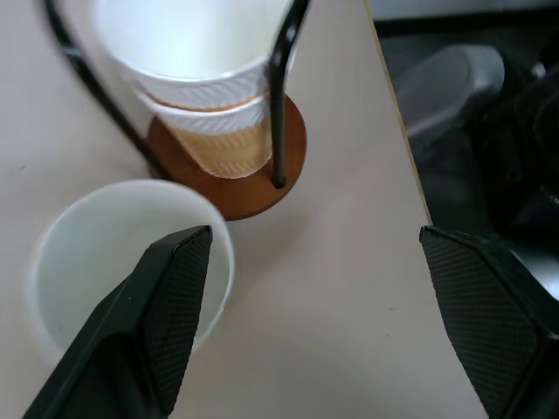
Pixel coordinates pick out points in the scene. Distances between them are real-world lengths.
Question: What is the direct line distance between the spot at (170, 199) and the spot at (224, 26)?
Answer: 89 millimeters

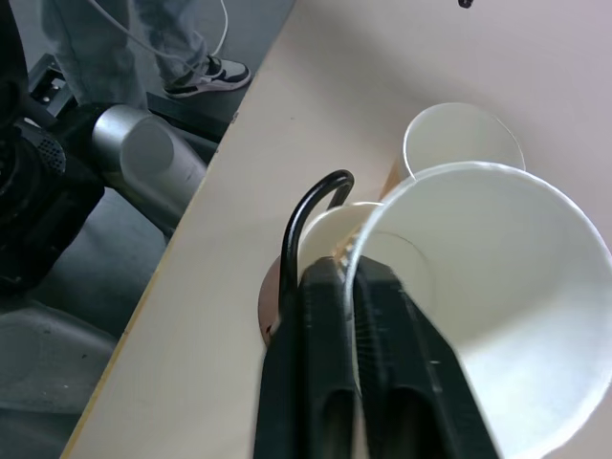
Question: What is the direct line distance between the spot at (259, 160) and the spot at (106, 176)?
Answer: 221 millimeters

